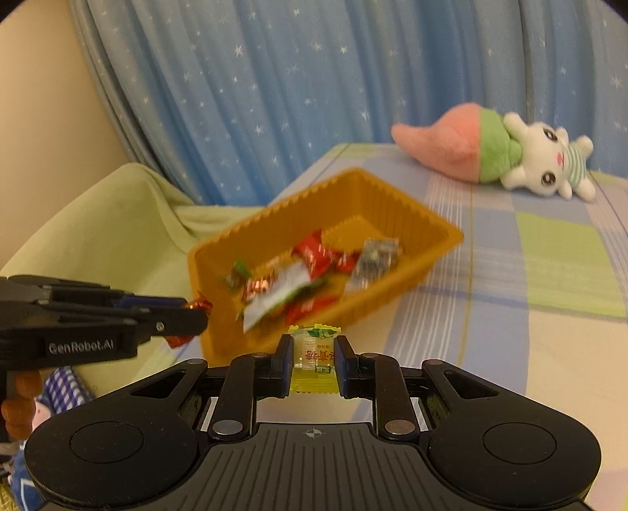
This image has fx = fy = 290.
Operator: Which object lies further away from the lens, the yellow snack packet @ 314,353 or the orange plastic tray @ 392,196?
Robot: The orange plastic tray.
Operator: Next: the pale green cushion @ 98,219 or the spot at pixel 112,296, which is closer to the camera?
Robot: The spot at pixel 112,296.
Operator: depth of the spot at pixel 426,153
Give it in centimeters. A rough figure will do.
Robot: 45 centimeters.
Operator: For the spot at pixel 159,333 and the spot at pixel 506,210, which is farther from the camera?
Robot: The spot at pixel 506,210.
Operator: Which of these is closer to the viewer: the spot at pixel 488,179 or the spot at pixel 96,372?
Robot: The spot at pixel 488,179.
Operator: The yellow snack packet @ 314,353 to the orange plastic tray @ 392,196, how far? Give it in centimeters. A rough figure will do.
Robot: 26 centimeters.
